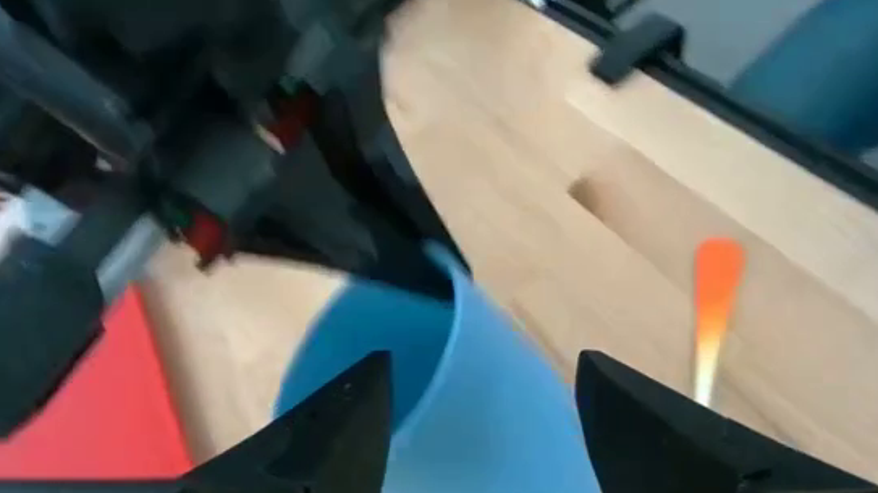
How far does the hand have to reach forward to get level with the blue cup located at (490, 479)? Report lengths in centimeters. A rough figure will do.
2 cm.
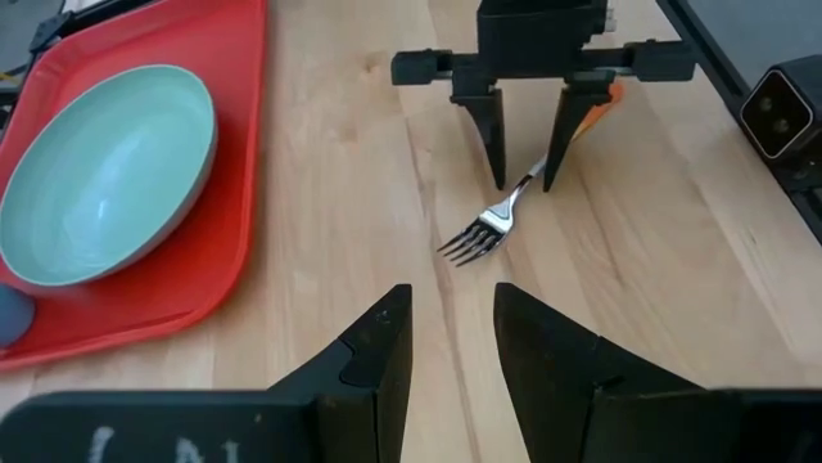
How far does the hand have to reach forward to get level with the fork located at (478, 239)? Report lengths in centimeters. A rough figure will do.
19 cm.
